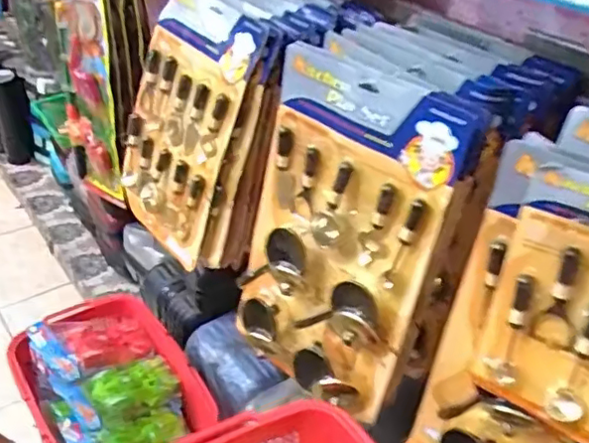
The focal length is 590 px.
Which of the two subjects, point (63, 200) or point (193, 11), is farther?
point (63, 200)

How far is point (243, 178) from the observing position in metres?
0.921

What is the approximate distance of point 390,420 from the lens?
111.5 centimetres

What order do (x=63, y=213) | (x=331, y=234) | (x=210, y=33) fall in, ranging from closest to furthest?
(x=331, y=234)
(x=210, y=33)
(x=63, y=213)

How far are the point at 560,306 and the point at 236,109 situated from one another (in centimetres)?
52.0

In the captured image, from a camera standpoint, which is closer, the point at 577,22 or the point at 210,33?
the point at 577,22

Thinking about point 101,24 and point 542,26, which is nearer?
point 542,26

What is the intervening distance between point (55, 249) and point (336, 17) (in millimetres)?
1439

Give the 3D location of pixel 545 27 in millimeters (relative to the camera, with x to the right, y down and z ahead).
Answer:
(359, -277, 843)

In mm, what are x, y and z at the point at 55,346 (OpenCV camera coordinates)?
(-447, 232, 1103)

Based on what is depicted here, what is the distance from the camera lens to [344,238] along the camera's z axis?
790 mm

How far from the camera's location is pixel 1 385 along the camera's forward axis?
5.470 feet

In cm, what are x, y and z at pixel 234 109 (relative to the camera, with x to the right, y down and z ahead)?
(-8.9, -16.6, 88.0)

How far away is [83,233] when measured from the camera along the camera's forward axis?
80.87 inches

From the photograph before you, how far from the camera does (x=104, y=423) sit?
1.055 metres

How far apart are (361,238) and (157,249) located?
3.103ft

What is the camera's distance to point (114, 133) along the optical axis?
1444 mm

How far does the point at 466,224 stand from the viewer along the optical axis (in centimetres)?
76.0

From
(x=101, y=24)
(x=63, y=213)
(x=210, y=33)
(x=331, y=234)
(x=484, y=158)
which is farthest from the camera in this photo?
(x=63, y=213)

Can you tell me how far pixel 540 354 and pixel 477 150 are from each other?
0.234m

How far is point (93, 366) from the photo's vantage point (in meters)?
1.142

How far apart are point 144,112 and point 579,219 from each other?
0.756m

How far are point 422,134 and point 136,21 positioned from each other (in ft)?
2.782
